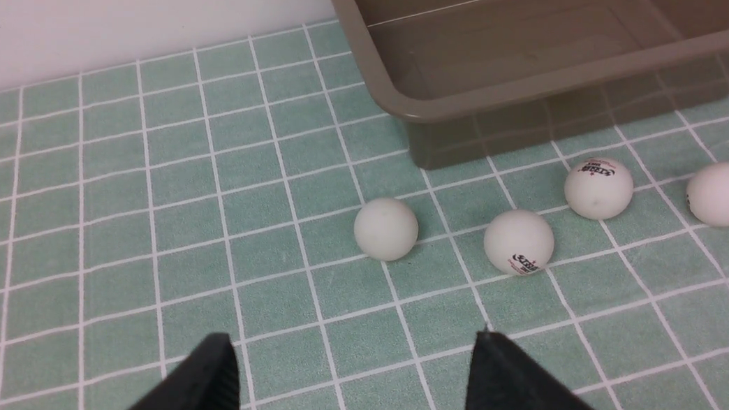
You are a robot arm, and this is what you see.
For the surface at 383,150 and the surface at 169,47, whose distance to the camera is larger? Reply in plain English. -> The surface at 169,47 is deeper.
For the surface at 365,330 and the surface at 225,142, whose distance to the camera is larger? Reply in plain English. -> The surface at 225,142 is deeper.
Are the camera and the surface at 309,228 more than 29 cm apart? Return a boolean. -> True
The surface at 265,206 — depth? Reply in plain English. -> 43.5 cm from the camera.
